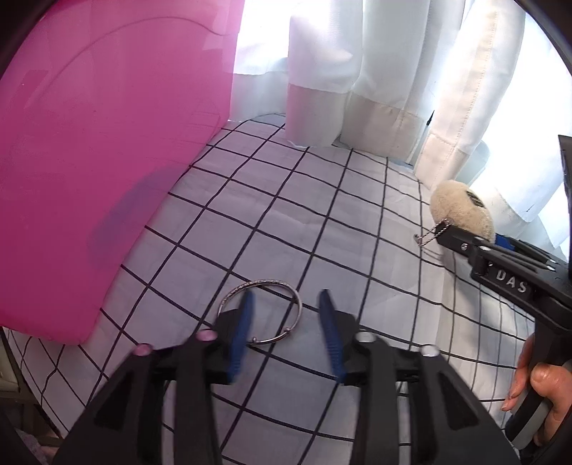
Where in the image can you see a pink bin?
(89, 161)

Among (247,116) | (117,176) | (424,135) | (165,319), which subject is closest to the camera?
(117,176)

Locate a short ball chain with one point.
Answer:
(431,234)

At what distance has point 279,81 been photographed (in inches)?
9.35

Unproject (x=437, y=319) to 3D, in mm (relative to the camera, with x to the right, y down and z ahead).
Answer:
(127, 67, 144)

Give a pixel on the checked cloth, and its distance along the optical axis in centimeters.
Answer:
(286, 215), 18.0 centimeters

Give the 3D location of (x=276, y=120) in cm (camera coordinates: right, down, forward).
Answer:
(-1.3, -16.2, 26.7)

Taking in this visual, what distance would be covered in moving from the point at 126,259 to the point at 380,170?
0.273 metres

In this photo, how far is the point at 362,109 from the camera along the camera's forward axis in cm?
20.7

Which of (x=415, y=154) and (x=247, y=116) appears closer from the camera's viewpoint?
(x=415, y=154)

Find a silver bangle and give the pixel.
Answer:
[265, 311]

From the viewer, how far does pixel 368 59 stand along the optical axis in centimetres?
15.8

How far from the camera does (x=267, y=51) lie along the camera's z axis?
18.6cm

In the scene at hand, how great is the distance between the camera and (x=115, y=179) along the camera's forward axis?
0.099m

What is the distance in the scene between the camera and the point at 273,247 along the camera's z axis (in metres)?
0.163

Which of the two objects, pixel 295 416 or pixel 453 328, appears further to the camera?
pixel 453 328

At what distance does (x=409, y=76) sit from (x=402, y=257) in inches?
7.44

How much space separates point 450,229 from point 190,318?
0.197 metres

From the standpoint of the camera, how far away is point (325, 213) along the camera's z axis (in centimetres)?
18.6

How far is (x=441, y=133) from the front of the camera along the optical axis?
16.4cm

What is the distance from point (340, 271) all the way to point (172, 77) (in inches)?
7.35
